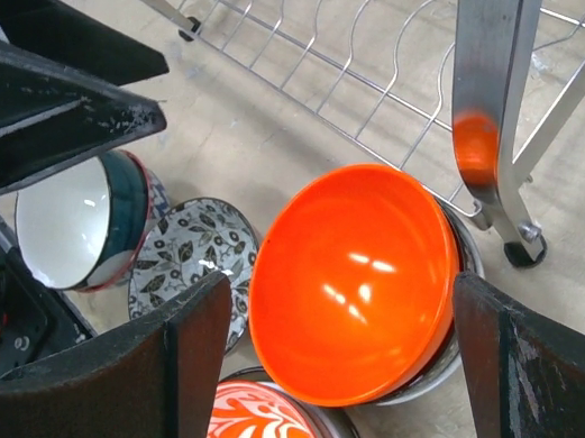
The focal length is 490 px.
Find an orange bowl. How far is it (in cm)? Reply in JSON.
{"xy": [356, 264], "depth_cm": 25.6}
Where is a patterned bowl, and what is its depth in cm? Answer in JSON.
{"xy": [200, 242], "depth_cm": 33.8}
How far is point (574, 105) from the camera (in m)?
0.24
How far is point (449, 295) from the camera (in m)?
0.19
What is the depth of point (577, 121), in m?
0.29
